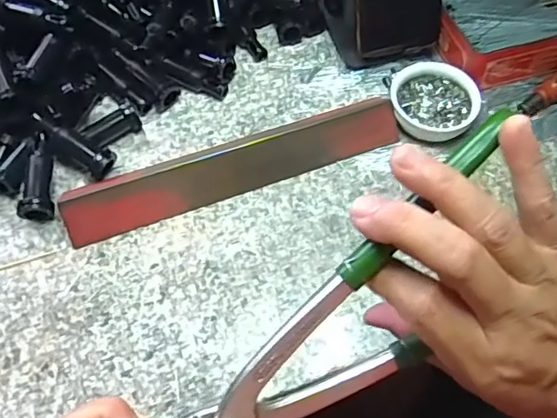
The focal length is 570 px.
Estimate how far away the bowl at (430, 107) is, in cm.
47.3
